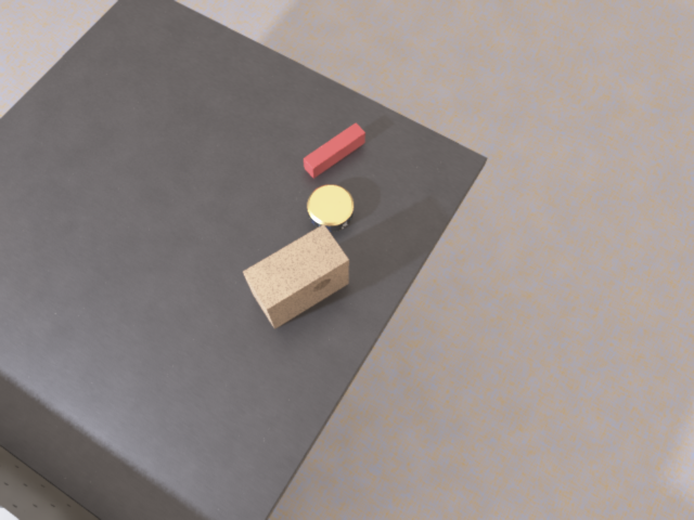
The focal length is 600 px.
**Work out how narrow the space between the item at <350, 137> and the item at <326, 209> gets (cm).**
About 3.8 centimeters

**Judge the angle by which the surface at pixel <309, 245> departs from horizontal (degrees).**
About 0 degrees

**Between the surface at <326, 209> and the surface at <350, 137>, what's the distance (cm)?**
About 16.1 centimeters

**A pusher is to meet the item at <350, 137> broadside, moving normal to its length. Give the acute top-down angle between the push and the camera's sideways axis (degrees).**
About 51 degrees

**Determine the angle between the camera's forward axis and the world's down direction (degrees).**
About 22 degrees

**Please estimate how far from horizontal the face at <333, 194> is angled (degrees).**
About 0 degrees

